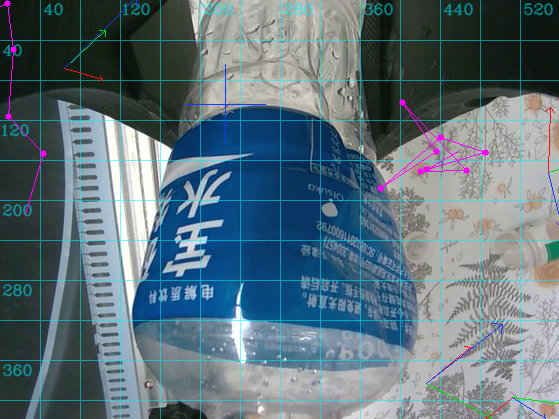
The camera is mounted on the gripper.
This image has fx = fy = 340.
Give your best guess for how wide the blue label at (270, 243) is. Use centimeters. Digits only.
5.5
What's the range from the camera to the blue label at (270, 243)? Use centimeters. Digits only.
5.7
